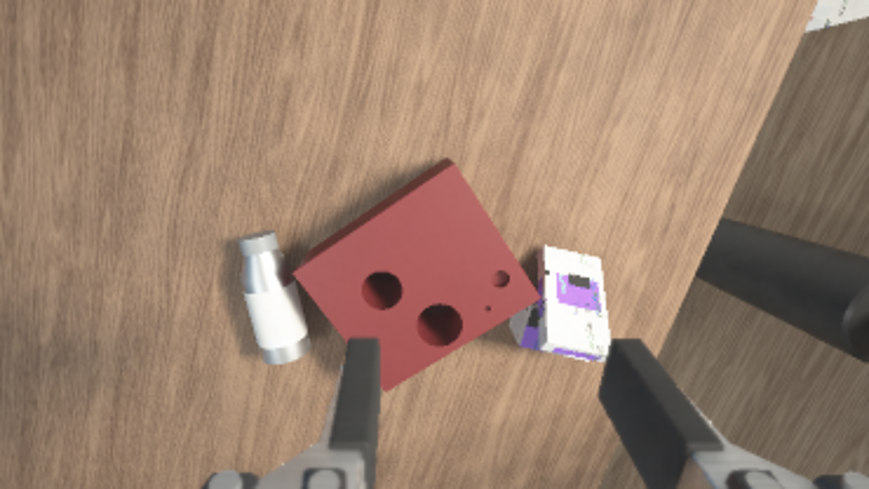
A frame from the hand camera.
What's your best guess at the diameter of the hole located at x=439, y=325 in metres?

0.036

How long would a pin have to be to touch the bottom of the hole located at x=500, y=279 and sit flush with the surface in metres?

0.008

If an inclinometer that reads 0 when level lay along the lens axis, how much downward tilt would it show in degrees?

75

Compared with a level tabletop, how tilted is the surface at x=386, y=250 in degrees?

0

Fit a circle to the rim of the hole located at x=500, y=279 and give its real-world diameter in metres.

0.014

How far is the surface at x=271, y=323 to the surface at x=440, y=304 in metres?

0.147

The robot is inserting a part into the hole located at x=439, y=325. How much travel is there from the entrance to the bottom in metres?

0.061

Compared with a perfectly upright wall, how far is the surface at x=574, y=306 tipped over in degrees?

40

